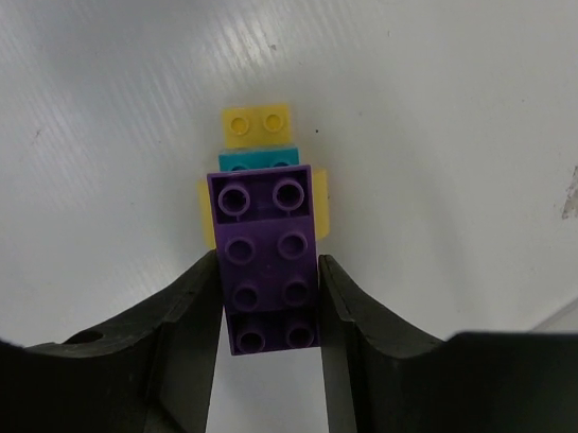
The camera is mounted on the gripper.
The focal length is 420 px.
Q1. What's the depth to the yellow legos located at <258, 122>? Use a full sentence.
A1. The scene depth at the yellow legos located at <258, 122> is 19.1 centimeters.

Q2. What is the true 3D distance from the purple lego located at <268, 259> to the yellow legos located at <258, 122>? Use a full sentence.
A2. A straight line from the purple lego located at <268, 259> to the yellow legos located at <258, 122> would be 8.3 centimeters long.

Q3. Along the viewing direction, how far away is the purple lego located at <268, 259>? Use a full sentence.
A3. The photo places the purple lego located at <268, 259> at a depth of 13.0 centimeters.

Q4. Looking from the camera, how much further away is the surface at <117, 71> than the teal lego located at <259, 159>? Use a full sentence.
A4. How much farther the surface at <117, 71> is than the teal lego located at <259, 159> from the camera: 3.0 centimeters.

Q5. What depth would a depth sensor at the camera report for the surface at <530, 217>? Use a full sentence.
A5. Seen from the camera, the surface at <530, 217> lies at a depth of 22.9 centimeters.

Q6. Find the distance between the surface at <536, 321> and the camera. Use a full sentence.
A6. Looking through the camera, the surface at <536, 321> is about 24.8 centimeters away.

